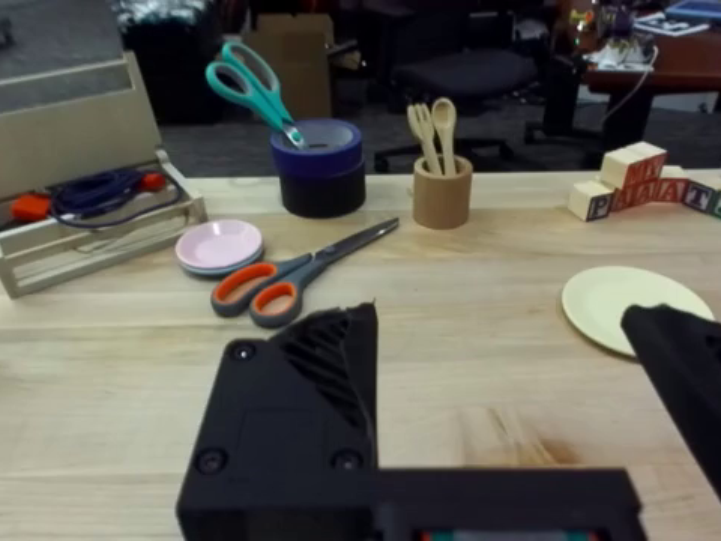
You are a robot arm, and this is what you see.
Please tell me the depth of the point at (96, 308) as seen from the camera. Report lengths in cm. 47.4
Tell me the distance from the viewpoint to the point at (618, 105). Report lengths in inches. 55.8
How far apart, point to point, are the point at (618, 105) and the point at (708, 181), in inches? 38.0
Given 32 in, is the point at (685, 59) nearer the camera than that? No.
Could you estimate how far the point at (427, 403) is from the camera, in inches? 14.8
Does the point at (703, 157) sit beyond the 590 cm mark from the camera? No.
